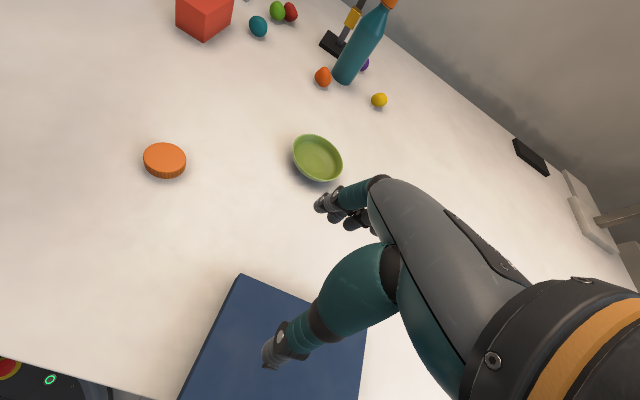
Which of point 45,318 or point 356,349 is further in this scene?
point 356,349

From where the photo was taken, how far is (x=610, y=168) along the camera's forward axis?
1.360 meters

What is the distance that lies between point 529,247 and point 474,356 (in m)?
0.940

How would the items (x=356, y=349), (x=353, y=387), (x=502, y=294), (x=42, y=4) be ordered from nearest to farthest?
(x=502, y=294)
(x=353, y=387)
(x=356, y=349)
(x=42, y=4)

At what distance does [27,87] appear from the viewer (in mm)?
330

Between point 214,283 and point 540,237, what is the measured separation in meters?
1.016

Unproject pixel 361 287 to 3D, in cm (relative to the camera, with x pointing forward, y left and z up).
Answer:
(9.6, -1.6, -3.4)

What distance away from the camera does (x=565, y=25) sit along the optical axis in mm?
975

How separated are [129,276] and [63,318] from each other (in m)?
0.061

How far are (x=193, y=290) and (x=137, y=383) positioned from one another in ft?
0.321

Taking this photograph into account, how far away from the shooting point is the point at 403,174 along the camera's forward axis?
2.085 feet

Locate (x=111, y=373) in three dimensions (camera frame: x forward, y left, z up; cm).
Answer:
(24.8, 20.8, -17.4)

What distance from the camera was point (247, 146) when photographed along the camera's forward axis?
451 mm

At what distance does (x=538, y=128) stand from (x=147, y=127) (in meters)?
1.699

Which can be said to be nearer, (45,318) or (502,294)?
(502,294)

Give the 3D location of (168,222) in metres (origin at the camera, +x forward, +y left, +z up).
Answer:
(0.334, 0.204, -0.030)

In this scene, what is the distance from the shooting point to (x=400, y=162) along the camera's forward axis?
0.654m

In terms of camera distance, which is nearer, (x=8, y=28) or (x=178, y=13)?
(x=8, y=28)

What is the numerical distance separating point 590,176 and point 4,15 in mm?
2277

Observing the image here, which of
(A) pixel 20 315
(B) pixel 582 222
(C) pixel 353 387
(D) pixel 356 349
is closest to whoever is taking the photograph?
(A) pixel 20 315

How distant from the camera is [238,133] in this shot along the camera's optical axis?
1.492 feet

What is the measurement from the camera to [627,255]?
1236mm

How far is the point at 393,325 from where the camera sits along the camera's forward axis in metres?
0.421
